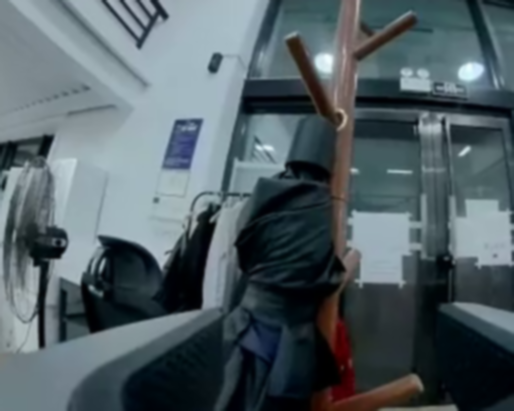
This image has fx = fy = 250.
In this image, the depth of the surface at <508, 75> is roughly 5 feet.
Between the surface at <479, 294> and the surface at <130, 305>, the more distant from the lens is the surface at <479, 294>.
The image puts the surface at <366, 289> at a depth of 5 feet.
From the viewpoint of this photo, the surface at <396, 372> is 5 feet away.
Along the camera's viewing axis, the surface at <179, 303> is 5 feet out.
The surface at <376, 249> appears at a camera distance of 6 feet.
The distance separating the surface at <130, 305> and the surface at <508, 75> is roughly 11 feet.
